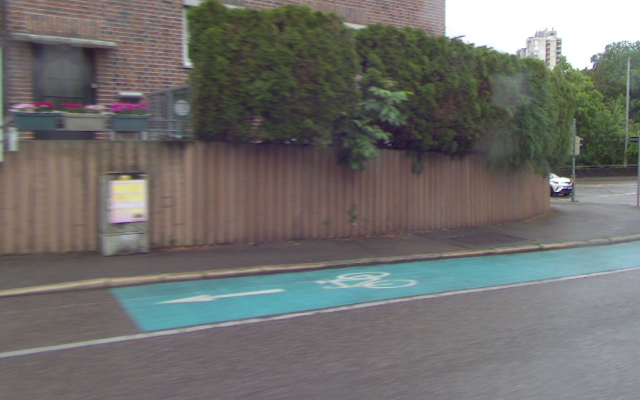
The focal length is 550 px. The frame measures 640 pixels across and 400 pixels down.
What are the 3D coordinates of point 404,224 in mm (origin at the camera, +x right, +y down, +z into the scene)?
(1713, 480, 11074)

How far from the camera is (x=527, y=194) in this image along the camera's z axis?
15023mm

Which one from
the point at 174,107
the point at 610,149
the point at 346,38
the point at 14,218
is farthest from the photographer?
the point at 610,149

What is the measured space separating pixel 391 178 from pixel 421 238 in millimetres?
1246

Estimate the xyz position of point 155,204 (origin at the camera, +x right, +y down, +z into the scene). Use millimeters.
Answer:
(-2509, 60, 8392)

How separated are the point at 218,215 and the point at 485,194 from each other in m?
6.84

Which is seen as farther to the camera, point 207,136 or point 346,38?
point 346,38

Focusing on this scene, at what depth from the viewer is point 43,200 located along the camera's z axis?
7.63 m

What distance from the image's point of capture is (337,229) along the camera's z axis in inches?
397

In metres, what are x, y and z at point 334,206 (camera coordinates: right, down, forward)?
(0.26, 0.10, 10.04)

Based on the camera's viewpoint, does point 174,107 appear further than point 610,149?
No

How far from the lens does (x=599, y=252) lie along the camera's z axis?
996 centimetres

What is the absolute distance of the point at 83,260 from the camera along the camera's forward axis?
7568mm

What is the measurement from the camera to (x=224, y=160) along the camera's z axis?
8.89 m

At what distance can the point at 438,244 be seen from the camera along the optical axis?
10.1 m

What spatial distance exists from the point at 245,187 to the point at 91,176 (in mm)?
2370

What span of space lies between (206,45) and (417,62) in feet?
13.3

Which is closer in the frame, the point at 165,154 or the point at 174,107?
the point at 165,154

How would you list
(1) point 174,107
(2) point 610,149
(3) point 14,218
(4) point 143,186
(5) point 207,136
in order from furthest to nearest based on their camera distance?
(2) point 610,149 → (1) point 174,107 → (5) point 207,136 → (4) point 143,186 → (3) point 14,218

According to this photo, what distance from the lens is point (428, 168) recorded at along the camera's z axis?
37.4ft

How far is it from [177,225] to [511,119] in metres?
7.84

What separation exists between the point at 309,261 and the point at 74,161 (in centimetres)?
359

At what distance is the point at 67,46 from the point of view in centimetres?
988
